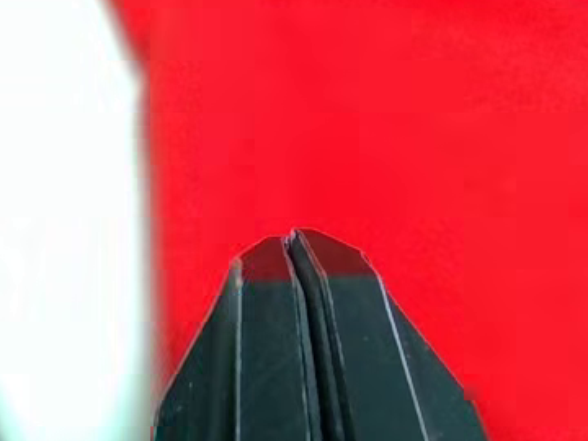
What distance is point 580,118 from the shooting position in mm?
177

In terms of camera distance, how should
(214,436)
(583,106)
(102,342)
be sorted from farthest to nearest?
(583,106) → (102,342) → (214,436)

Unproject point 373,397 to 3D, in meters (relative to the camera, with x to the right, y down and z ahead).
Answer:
(0.008, 0.017, 0.063)

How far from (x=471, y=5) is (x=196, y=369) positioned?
16.5 centimetres

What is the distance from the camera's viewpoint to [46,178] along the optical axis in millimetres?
153

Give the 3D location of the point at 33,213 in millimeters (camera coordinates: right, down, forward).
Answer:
(-62, -2, 147)

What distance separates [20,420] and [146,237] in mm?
45

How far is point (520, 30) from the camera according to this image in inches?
7.57

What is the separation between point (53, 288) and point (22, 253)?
0.012 metres

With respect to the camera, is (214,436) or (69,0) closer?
(214,436)

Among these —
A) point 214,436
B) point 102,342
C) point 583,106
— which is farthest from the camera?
point 583,106

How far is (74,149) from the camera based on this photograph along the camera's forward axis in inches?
6.20

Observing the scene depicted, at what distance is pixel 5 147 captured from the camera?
15.8cm

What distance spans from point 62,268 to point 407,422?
0.326ft

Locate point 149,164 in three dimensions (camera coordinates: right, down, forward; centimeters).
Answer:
(-3.5, -1.4, 15.4)

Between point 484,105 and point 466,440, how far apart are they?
0.128 m

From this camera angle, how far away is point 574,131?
0.570ft

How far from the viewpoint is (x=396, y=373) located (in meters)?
0.066

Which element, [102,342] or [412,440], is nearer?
[412,440]

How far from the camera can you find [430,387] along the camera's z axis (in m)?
0.066

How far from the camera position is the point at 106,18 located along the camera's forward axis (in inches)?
7.20

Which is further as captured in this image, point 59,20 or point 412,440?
point 59,20
